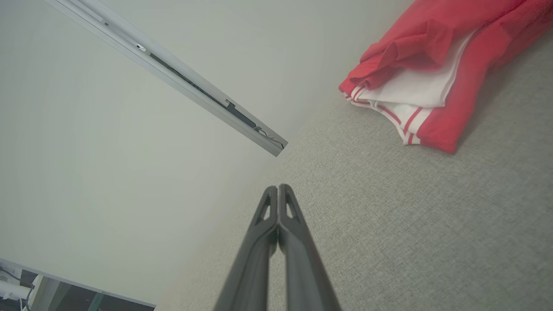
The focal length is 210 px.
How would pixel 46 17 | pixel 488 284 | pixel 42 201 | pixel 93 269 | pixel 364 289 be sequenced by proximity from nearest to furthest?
pixel 488 284, pixel 364 289, pixel 46 17, pixel 42 201, pixel 93 269

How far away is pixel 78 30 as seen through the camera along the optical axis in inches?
21.29

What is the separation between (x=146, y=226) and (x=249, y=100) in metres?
0.620

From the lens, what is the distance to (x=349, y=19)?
620 millimetres

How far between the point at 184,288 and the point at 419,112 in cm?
54.4

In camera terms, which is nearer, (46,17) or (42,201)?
(46,17)

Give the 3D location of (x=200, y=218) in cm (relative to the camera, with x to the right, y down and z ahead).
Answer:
(-30.2, 18.4, 84.7)

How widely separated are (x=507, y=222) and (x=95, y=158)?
92.9cm

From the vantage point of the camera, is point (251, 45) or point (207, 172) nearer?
point (251, 45)

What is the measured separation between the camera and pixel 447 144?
17.3cm

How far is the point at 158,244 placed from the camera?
869 mm

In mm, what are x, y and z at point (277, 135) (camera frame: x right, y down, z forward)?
(3, -130, 757)

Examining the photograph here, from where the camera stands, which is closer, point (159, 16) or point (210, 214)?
point (159, 16)

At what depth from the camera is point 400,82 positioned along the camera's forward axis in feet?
0.752

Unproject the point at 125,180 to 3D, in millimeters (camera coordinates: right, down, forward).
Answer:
(-525, 27, 734)

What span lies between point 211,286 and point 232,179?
1.559 feet

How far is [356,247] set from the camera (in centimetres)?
18.6

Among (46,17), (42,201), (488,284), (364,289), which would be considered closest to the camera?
(488,284)

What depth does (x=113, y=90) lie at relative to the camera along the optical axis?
61.7 cm

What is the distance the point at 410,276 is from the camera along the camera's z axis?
5.78 inches

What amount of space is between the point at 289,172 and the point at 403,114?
0.187m

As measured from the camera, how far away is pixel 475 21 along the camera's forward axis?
17.3 centimetres

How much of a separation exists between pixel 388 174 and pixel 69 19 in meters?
0.830
